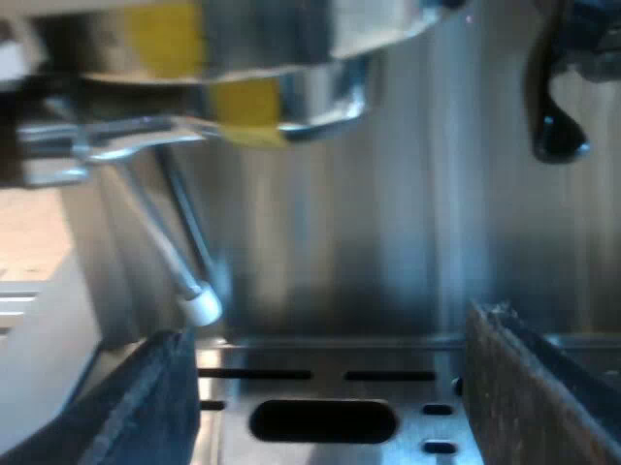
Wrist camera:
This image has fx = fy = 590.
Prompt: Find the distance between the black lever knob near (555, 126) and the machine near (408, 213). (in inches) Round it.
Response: about 4 in

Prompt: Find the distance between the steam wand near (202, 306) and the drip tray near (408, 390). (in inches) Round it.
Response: about 3 in

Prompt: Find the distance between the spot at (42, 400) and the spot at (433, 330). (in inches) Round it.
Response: about 7 in

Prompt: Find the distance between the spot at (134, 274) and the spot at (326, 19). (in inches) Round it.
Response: about 7 in

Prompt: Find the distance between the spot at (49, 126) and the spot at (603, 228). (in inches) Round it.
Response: about 7 in

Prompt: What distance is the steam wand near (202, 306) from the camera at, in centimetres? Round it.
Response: about 24 cm

